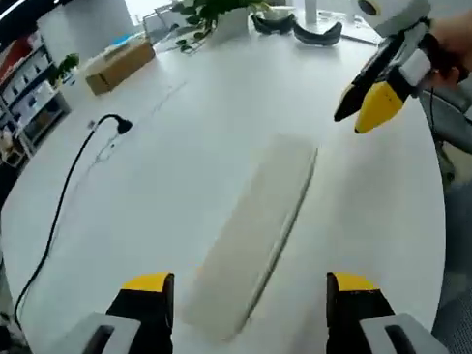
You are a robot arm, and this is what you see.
[request] how far away is the cardboard box from the camera in this shot
Answer in m.
[reply] 0.573
[request] How wide does the hand have to open to take the cutlery case, in m?
[reply] 0.068
[request] Tell me how far into the scene the cutlery case sits, measured from the camera. Answer in m.
[reply] 0.215
[request] Range to the wide white table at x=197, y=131, in m?
[reply] 0.328
